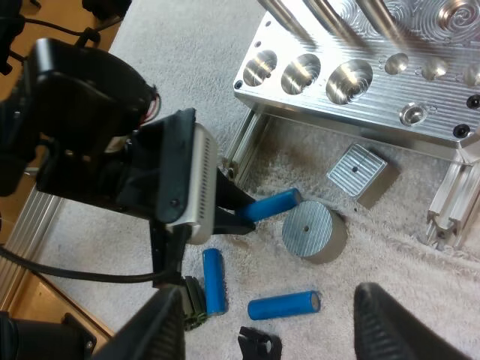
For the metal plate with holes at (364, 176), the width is 0.045 meters.
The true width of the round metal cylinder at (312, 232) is 0.055 meters.
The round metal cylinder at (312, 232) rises 0.028 meters from the table.
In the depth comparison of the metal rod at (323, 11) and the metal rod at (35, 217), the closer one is the metal rod at (323, 11).
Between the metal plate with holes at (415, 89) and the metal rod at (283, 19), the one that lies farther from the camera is the metal rod.
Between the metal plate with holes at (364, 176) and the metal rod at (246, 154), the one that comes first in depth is the metal plate with holes.
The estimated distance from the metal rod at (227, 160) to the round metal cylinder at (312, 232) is 0.139 meters.
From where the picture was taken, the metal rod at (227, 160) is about 0.480 meters away.
